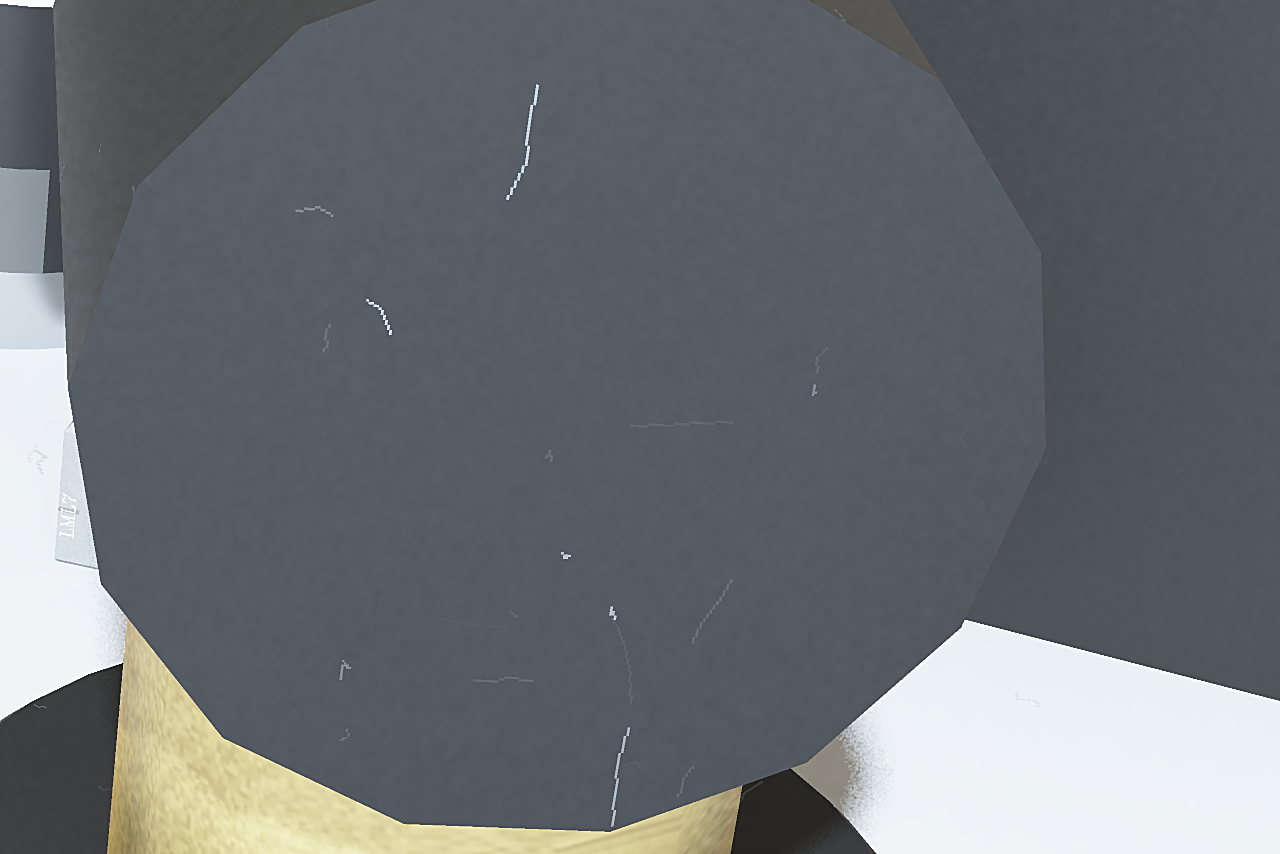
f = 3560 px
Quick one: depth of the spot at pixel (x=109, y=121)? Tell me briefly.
Depth: 364 mm.
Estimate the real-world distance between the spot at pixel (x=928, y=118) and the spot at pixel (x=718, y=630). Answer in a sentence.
They're about 59 mm apart.
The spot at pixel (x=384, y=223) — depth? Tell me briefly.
Looks like 341 mm.
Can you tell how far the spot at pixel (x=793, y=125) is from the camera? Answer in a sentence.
The spot at pixel (x=793, y=125) sits about 343 mm away.
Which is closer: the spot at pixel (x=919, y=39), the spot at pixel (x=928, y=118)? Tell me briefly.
The spot at pixel (x=928, y=118).
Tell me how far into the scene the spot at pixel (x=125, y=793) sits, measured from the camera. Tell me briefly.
Estimated at 421 mm.
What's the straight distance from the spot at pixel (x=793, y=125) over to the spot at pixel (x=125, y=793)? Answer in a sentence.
I'd say 130 mm.
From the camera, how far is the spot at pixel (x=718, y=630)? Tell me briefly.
367 mm, roughly.
